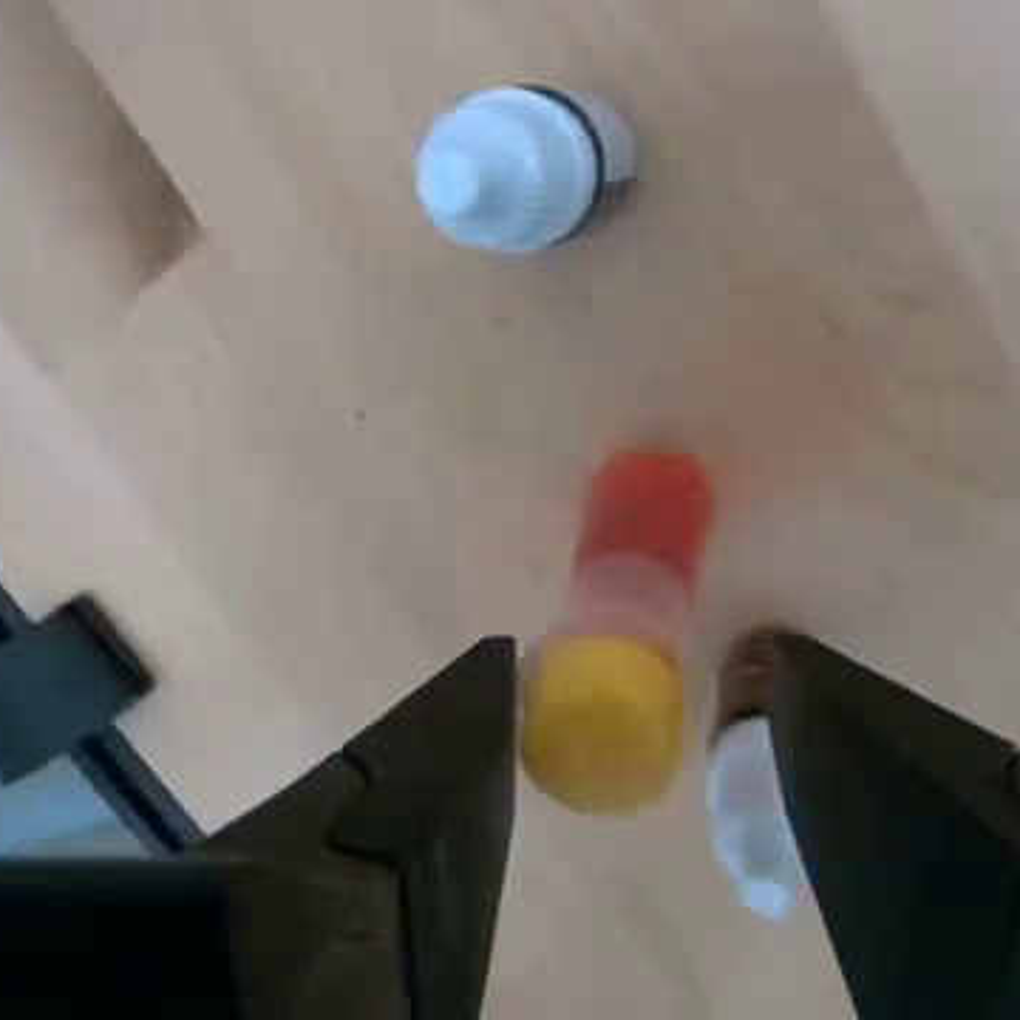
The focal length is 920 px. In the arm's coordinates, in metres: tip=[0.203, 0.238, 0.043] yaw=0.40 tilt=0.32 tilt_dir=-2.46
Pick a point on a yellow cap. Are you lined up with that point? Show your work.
Yellow cap: at (604, 718)
Spot straight below the gripper: (640, 673)
Offset right in the picture: about -0.001 m
Offset up in the picture: about 0.002 m
Picture right, in the arm's axes = (cos(yaw), sin(yaw)) = (cos(0.40), sin(0.40)) = (0.921, 0.389)
Picture up, in the arm's axes = (-sin(yaw), cos(yaw)) = (-0.389, 0.921)
Move = offset right * picture right + offset up * picture up = -0.001 * (0.921, 0.389) + 0.002 * (-0.389, 0.921) = (-0.002, 0.001) m
Goal = tip + move = (0.203, 0.238) + (-0.002, 0.001) = (0.201, 0.239) m
Distance to move = sqrt((-0.002)^2 + 0.001^2) = 0.002 m
Lined up (within 0.02 m)? 0.002 < 0.02, so yes
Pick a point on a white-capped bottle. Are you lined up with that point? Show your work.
White-capped bottle: at (743, 823)
Spot straight below the gripper: (640, 673)
Offset right in the picture: about 0.014 m
Offset up in the picture: about -0.026 m
Picture right, in the arm's axes = (cos(yaw), sin(yaw)) = (cos(0.40), sin(0.40)) = (0.921, 0.389)
Picture up, in the arm's axes = (-sin(yaw), cos(yaw)) = (-0.389, 0.921)
Move = offset right * picture right + offset up * picture up = 0.014 * (0.921, 0.389) + (-0.026) * (-0.389, 0.921) = (0.023, -0.018) m
Goal = tip + move = (0.203, 0.238) + (0.023, -0.018) = (0.226, 0.220) m
Distance to move = sqrt(0.023^2 + (-0.018)^2) = 0.029 m
Lined up (within 0.02 m)? 0.029 >= 0.02, so no
